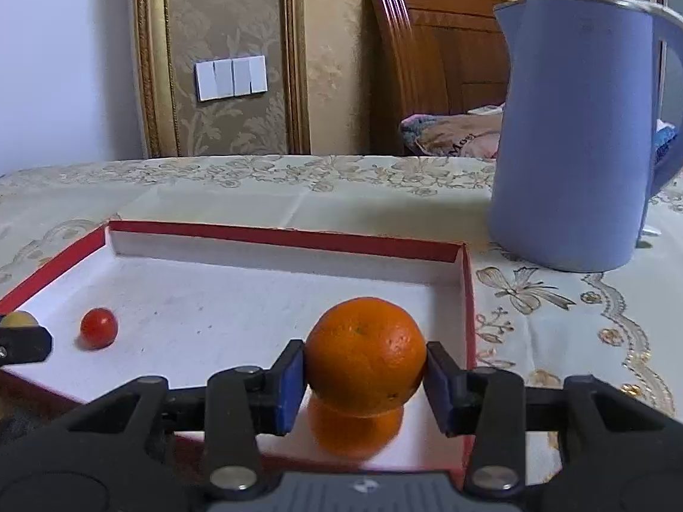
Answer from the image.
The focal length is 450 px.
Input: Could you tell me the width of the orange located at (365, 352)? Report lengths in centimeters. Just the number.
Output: 3.6
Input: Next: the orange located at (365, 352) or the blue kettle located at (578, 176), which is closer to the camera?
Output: orange
